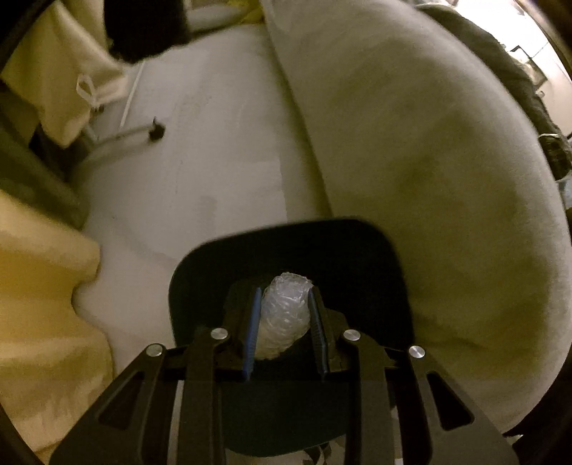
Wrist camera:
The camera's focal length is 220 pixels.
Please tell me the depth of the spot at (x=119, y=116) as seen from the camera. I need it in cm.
That's 44.8 cm.
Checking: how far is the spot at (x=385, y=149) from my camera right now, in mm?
That's 246 mm.
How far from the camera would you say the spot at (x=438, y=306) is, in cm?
About 18.6 cm from the camera.
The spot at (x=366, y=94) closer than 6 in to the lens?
No
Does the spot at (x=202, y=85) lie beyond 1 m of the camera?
No
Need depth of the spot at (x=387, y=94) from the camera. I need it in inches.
Looks like 8.6 in.
